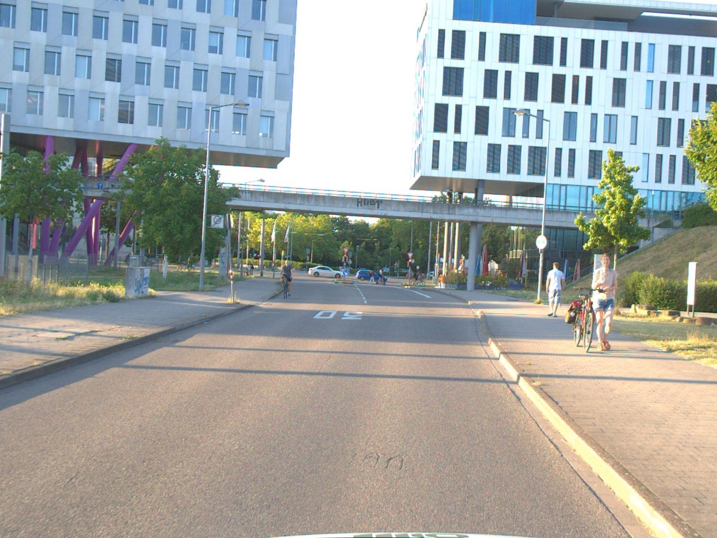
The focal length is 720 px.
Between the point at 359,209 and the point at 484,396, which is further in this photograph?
the point at 359,209

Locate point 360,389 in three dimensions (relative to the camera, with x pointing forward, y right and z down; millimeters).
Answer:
(9568, 22, 1516)

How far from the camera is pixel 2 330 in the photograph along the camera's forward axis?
46.6 feet

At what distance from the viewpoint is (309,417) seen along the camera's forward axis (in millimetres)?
7768

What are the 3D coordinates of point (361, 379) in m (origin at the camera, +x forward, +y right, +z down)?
(10.34, 0.05, 1.51)

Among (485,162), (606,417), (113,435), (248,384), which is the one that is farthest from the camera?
(485,162)

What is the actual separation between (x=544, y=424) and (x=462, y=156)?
214 feet

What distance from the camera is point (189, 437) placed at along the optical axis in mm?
6737

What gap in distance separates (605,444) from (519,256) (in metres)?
63.4

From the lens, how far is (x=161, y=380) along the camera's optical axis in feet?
32.8

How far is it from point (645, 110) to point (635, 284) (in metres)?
42.0

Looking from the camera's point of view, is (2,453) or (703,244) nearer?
(2,453)

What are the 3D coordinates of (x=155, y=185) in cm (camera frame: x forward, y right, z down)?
(4216, -1177, -459)

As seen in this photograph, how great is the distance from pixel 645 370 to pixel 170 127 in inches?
2607

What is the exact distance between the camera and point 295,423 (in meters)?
7.40

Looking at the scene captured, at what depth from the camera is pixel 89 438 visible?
6688mm

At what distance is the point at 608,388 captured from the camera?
9.35 m

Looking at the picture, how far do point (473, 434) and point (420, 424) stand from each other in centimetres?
64

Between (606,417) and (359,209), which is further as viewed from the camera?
(359,209)

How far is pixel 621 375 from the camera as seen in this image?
34.6 feet

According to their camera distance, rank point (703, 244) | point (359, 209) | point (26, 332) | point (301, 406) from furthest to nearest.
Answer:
point (359, 209), point (703, 244), point (26, 332), point (301, 406)

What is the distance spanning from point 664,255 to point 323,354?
4441 cm

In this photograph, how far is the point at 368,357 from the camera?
1292 cm
